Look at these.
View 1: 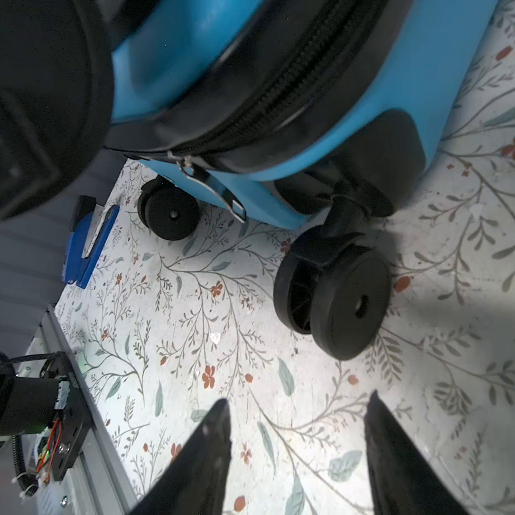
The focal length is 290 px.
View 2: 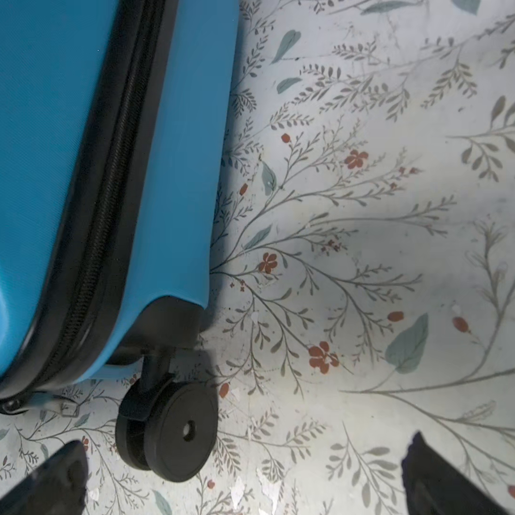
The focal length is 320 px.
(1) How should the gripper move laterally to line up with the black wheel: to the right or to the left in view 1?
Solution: Right
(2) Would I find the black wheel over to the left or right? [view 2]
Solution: Left
